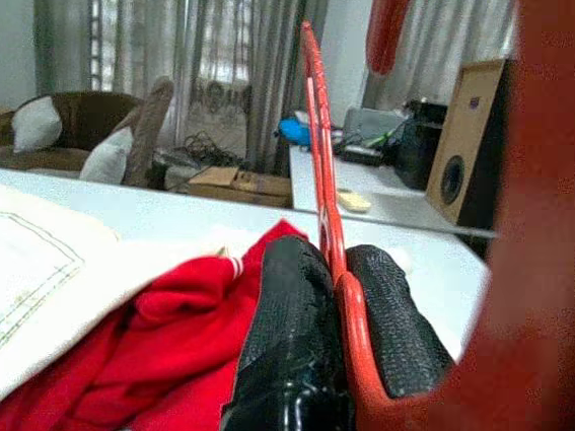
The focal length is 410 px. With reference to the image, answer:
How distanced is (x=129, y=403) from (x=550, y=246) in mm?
251

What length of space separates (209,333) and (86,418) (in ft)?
0.270

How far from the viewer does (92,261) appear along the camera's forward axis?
266mm

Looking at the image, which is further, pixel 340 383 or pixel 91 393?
pixel 91 393

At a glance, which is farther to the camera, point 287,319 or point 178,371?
point 178,371

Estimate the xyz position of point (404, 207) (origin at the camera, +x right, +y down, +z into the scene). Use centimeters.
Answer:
(25.9, -1.8, 90.4)

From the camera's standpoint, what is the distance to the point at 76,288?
241mm

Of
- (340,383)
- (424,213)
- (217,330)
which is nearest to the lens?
(340,383)

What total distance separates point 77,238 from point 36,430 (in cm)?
11.6

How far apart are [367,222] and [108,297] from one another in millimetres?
597

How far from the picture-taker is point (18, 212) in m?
0.277

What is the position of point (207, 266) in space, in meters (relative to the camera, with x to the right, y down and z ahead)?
(-0.058, 0.037, 0.297)

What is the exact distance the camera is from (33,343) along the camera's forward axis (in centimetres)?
20.5

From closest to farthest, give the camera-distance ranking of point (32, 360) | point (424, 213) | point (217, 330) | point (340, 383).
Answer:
1. point (340, 383)
2. point (32, 360)
3. point (217, 330)
4. point (424, 213)

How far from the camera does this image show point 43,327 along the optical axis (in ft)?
0.698

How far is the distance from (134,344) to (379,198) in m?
0.769

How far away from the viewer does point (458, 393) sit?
5.7 cm

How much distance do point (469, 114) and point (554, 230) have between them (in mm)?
907

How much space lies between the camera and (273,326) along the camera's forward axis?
0.062 metres

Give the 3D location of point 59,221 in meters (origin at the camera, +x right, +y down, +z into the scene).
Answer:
(-0.157, 0.004, 0.284)

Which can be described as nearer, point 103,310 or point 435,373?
point 435,373

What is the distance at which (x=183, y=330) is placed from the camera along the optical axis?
267 millimetres

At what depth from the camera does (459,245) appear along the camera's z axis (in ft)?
2.427
